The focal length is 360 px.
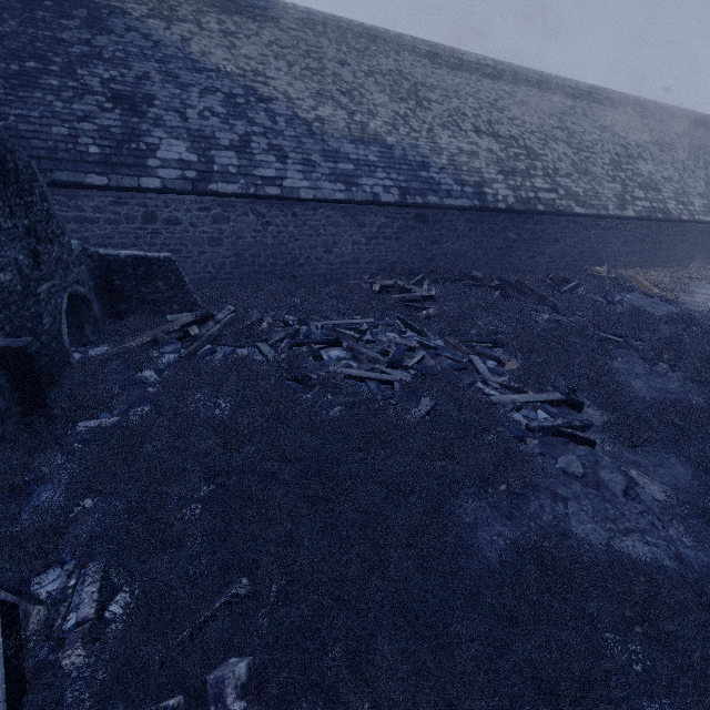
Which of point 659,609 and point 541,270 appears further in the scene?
point 541,270

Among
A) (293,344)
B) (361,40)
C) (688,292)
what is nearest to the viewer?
(293,344)

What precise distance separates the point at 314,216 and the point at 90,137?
19.3ft

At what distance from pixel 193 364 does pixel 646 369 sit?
9.93 metres

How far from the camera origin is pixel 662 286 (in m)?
16.2

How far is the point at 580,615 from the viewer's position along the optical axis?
3.09 meters

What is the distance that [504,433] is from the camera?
5.36m

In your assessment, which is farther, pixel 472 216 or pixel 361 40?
pixel 361 40

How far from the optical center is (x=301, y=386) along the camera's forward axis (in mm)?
6363

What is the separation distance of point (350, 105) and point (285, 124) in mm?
2820

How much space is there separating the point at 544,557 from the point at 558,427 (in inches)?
104

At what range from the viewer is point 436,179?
1263cm

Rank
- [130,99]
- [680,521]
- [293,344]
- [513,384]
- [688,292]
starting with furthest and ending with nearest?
1. [688,292]
2. [130,99]
3. [293,344]
4. [513,384]
5. [680,521]

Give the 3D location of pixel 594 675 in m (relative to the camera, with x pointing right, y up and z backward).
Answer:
(1.86, -2.49, -2.77)

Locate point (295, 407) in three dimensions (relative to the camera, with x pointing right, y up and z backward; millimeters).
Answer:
(-899, -798, -5379)

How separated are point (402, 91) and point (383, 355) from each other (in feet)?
39.5

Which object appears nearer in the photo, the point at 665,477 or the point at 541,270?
the point at 665,477

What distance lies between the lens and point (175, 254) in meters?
9.97

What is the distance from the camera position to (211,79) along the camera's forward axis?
1079cm

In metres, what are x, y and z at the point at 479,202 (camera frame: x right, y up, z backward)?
(4.55, 5.56, -12.95)

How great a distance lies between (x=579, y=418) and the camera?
5.86 meters

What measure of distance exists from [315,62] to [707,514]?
16084mm

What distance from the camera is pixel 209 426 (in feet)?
15.9
